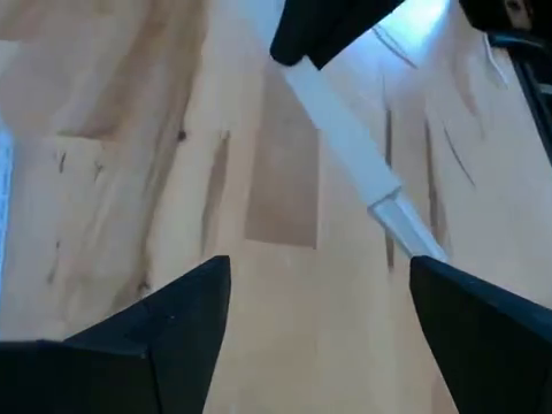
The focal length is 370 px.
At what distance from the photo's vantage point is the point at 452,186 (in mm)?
262

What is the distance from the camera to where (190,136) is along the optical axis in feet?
0.821

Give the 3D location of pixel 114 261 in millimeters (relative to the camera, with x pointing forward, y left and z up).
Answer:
(199, 87, -29)

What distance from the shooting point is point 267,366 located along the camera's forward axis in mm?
183

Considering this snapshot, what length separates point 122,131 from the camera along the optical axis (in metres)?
0.243

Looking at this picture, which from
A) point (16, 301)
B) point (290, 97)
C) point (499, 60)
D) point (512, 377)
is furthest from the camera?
point (499, 60)

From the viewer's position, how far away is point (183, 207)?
0.222 metres

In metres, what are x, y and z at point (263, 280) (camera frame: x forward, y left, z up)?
(0.206, 0.007, -0.040)

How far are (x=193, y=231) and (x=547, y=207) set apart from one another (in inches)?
9.82

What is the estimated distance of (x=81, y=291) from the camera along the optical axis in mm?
188

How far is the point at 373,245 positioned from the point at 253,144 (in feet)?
0.340

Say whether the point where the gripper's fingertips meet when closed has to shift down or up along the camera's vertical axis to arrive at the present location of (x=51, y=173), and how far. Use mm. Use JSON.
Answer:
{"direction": "up", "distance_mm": 40}

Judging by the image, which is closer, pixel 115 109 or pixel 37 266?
pixel 37 266

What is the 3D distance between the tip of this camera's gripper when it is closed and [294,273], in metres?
0.103

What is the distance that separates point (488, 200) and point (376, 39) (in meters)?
0.178

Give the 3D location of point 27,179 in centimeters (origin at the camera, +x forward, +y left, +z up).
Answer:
(21.5, 14.5, 1.6)

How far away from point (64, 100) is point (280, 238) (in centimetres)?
17.2

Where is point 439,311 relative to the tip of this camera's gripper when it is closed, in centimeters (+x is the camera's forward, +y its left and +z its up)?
(-2.7, -2.6, -0.3)

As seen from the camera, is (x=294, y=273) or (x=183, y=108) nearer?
(x=294, y=273)

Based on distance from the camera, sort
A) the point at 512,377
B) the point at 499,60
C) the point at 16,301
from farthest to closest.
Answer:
the point at 499,60, the point at 16,301, the point at 512,377

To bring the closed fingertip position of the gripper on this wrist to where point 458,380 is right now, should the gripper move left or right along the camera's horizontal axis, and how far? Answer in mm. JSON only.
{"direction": "right", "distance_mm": 26}

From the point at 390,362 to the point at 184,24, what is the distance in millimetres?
293

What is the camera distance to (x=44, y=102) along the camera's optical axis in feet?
0.806

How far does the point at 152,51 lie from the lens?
287 millimetres

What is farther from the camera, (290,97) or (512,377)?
(290,97)

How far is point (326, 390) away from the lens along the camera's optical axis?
182mm

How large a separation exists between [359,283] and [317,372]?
2.17 inches
